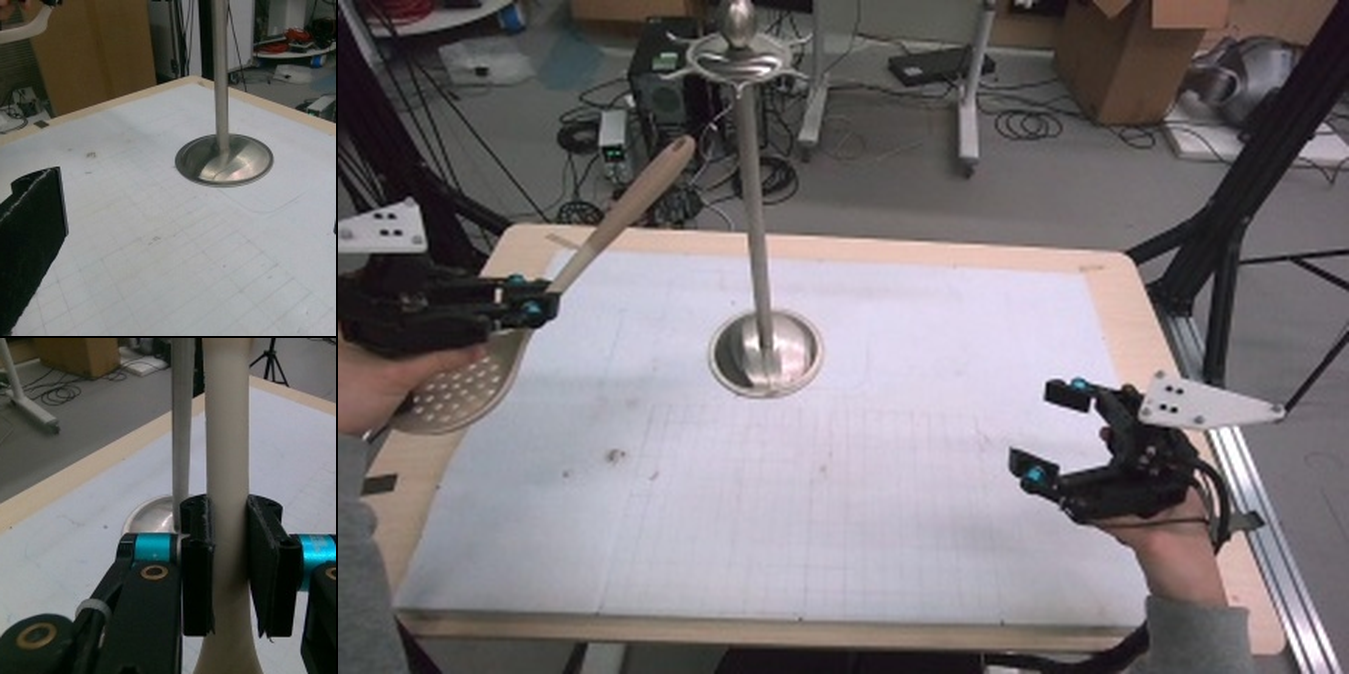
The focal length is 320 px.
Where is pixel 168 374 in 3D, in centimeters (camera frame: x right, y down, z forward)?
(0.9, -98.1, 238.8)

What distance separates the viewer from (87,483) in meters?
0.497

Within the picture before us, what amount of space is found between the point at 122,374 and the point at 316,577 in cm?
253.4

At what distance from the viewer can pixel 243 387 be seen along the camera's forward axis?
98 millimetres

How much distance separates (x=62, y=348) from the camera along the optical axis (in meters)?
2.267

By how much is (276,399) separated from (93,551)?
0.536 m

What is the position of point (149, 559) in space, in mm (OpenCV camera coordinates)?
(-5, 14, 83)

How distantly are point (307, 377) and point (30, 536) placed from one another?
252.9 centimetres

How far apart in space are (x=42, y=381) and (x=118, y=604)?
2.527m

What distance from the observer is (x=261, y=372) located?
6.976 feet

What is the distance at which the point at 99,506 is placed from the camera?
18.11 inches

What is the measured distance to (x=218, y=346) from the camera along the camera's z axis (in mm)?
94

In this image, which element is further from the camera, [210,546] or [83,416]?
[83,416]

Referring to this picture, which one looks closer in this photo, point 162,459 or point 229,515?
point 229,515

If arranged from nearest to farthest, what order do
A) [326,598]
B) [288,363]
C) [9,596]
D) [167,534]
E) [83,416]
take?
[326,598] < [167,534] < [9,596] < [83,416] < [288,363]

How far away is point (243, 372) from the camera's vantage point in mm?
97

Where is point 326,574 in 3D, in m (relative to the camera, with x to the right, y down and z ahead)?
(0.035, 0.015, 0.068)

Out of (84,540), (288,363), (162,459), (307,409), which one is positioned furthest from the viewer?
(288,363)

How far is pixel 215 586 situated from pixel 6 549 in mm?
372

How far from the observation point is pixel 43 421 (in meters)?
1.775

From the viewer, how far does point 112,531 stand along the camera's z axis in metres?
0.427

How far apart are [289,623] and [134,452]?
1.641 ft

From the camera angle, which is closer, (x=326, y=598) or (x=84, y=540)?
(x=326, y=598)
